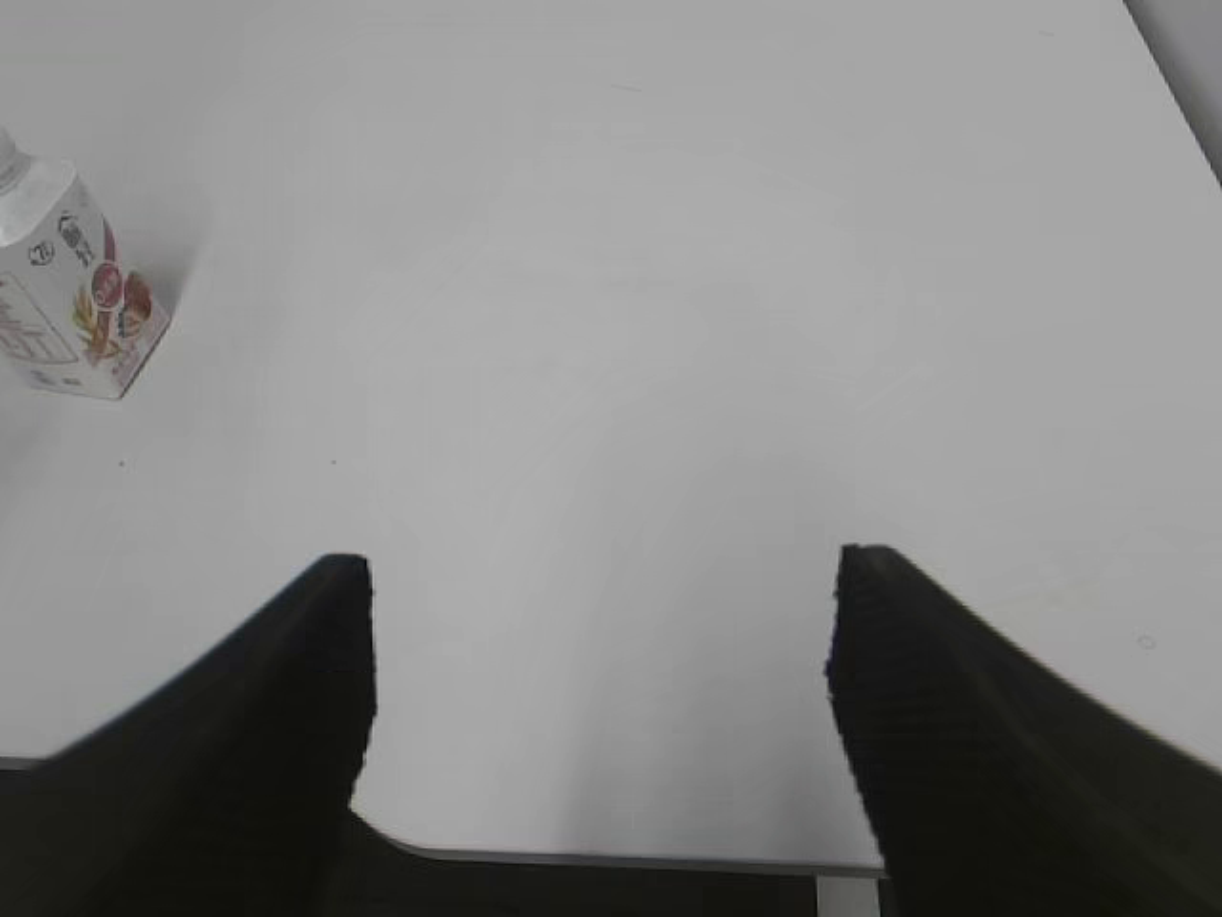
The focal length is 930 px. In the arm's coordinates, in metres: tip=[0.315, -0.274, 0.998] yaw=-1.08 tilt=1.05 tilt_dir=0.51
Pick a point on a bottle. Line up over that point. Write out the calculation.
Bottle: pixel (83, 323)
Where the gripper would land: (614, 914)
Error right in the image ≈ -0.226 m
Error up in the image ≈ 0.228 m
Image right, in the arm's axes = (cos(yaw), sin(yaw)) = (cos(-1.08), sin(-1.08)) = (0.471, -0.882)
Image up, in the arm's axes = (-sin(yaw), cos(yaw)) = (0.882, 0.471)
Move = error right * image right + error up * image up = -0.226 * (0.471, -0.882) + 0.228 * (0.882, 0.471) = (0.095, 0.307) m
New position = tip + move = (0.315, -0.274) + (0.095, 0.307) = (0.410, 0.033) m
Distance to move = sqrt(0.095^2 + 0.307^2) = 0.321 m
Lined up before moving (within 0.02 m)? 0.321 >= 0.02, so no
